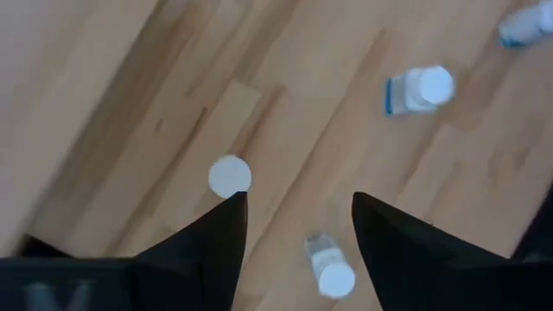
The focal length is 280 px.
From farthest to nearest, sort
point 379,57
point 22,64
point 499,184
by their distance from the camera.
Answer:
1. point 499,184
2. point 379,57
3. point 22,64

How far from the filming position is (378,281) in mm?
86

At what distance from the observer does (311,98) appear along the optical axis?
14.36 inches

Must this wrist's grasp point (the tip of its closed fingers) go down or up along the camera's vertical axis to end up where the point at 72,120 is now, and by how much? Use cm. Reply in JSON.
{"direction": "up", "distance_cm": 4.6}

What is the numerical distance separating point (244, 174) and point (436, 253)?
245 millimetres

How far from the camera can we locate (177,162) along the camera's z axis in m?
0.353

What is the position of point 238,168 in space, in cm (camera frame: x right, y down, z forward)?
(-4.3, 1.1, 29.4)

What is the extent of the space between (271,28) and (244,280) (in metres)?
0.330

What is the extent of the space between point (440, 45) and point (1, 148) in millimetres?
479

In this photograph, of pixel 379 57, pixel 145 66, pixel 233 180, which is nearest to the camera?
pixel 233 180

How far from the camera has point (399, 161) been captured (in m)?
0.382

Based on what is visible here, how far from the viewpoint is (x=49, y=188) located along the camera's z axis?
20.6cm

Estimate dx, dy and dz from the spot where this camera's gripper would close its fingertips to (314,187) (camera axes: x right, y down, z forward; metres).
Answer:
(0.038, 0.021, 0.263)

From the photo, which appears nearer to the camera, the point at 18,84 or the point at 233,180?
the point at 18,84

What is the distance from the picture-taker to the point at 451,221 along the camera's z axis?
1.292ft

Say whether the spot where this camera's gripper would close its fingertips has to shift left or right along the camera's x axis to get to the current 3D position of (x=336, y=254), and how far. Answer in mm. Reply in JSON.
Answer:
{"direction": "right", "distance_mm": 55}

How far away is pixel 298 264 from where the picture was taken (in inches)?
14.82

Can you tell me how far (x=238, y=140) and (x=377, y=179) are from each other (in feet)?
0.637

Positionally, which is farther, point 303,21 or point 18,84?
point 303,21

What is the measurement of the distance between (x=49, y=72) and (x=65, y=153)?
2.30 inches

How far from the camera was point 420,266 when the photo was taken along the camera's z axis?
0.215ft

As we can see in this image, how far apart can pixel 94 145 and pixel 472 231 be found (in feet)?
1.712

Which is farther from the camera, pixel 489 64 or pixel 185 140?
pixel 489 64

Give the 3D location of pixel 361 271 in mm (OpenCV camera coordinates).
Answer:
(115, 158, 386)

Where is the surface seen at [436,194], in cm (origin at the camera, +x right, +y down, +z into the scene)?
(22.2, 5.2, 38.9)

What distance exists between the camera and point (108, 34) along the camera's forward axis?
0.660ft

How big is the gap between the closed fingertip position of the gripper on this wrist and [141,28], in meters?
0.184
